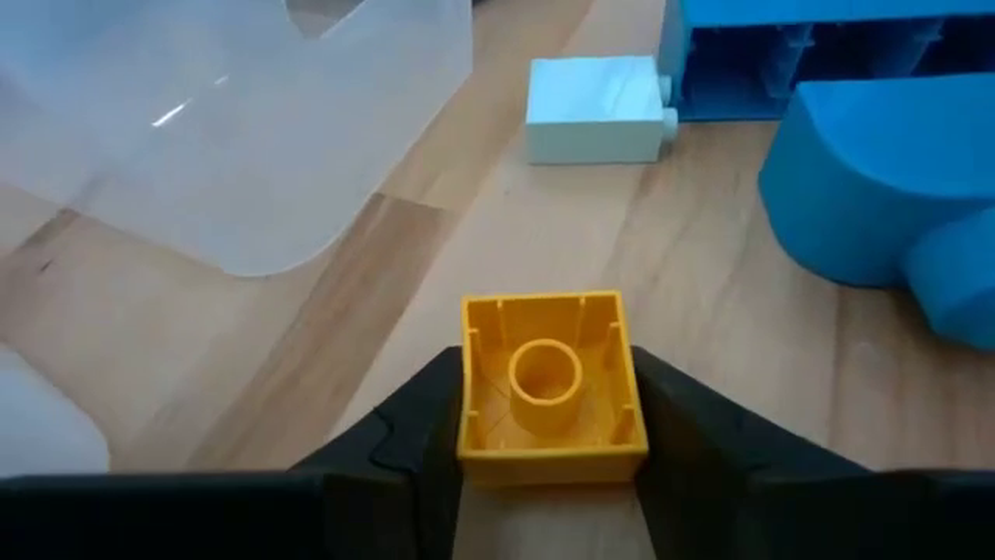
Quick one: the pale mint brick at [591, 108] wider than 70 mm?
No.
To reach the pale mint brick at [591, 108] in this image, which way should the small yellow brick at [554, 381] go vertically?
Up.
